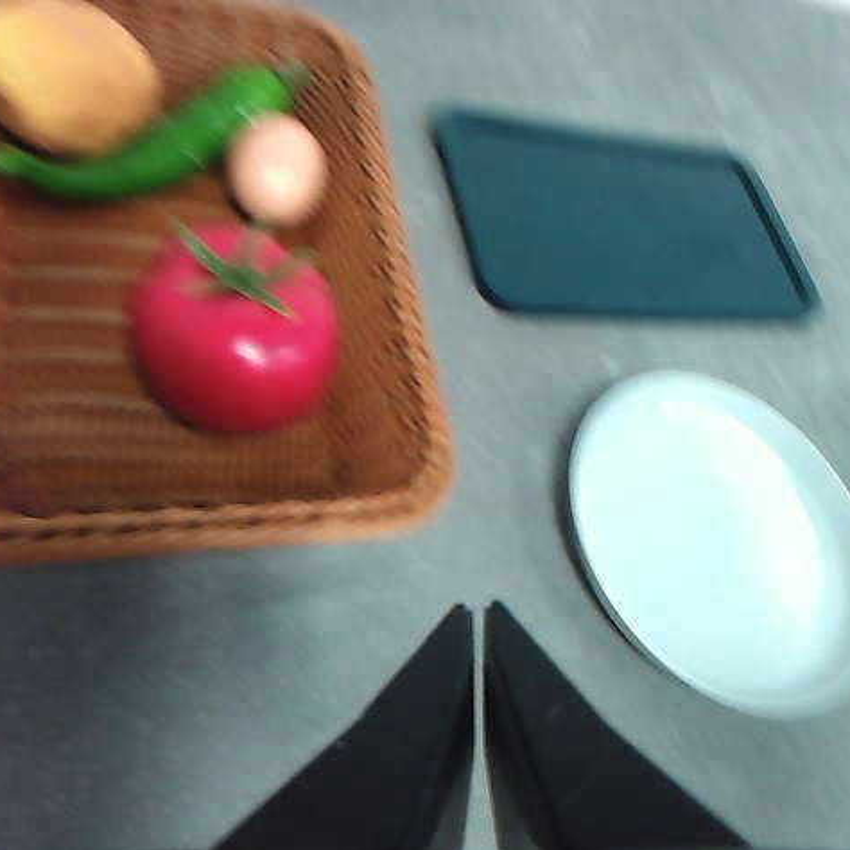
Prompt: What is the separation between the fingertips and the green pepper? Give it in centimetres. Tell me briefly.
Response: About 33.6cm from the green pepper.

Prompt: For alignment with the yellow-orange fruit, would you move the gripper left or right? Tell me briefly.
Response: Left, as far as I can tell.

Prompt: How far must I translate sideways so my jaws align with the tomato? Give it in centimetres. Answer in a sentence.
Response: I'd say 9.0cm to the left.

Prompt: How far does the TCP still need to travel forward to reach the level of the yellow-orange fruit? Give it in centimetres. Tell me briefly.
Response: Around 25.1cm forward.

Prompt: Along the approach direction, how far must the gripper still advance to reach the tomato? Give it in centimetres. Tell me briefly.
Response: Looks like 18.3cm.

